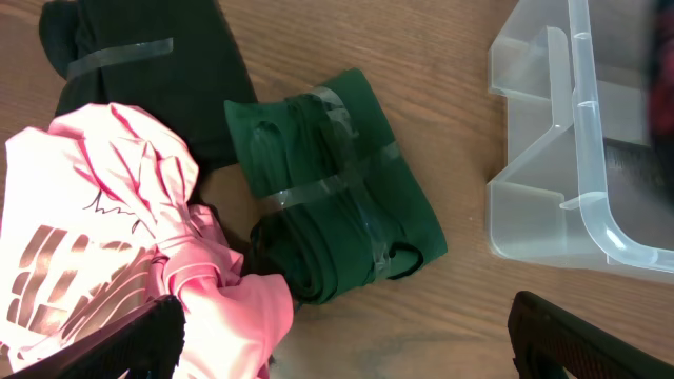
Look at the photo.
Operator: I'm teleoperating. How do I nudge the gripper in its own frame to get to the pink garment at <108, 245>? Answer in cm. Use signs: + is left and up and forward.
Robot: [15.0, -5.9, 11.2]
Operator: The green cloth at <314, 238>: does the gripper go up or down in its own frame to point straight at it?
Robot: down
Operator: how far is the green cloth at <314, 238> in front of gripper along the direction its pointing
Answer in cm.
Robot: 12.4
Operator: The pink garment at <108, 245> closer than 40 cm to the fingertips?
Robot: yes
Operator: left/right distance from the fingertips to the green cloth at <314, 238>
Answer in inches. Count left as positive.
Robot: 0.6
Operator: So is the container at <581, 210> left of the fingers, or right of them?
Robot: right
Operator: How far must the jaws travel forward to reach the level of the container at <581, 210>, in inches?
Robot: 3.4
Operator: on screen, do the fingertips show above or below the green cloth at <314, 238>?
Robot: below
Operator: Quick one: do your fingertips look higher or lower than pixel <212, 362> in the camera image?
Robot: higher
